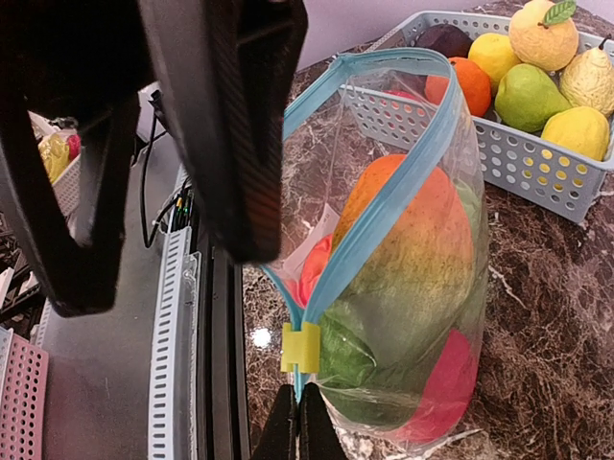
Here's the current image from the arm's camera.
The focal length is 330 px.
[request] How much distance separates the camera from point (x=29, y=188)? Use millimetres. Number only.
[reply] 48
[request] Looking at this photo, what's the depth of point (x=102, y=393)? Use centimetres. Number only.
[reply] 33.2
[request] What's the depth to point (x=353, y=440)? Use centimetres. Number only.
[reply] 20.7
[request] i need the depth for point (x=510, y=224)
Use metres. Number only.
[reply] 0.245
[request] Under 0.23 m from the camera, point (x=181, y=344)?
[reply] nope
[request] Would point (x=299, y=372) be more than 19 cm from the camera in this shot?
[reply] nope
